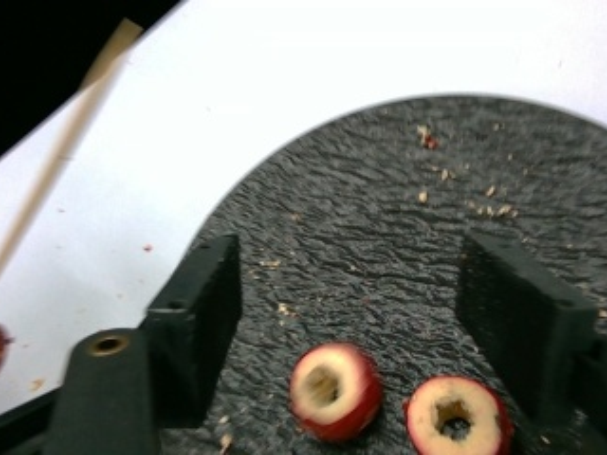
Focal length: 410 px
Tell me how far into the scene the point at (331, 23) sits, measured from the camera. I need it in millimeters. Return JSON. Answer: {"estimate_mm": 314}
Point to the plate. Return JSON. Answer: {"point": [522, 190]}
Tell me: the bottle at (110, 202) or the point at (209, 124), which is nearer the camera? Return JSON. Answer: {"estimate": null}
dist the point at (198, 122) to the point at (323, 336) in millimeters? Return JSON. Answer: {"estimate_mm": 205}
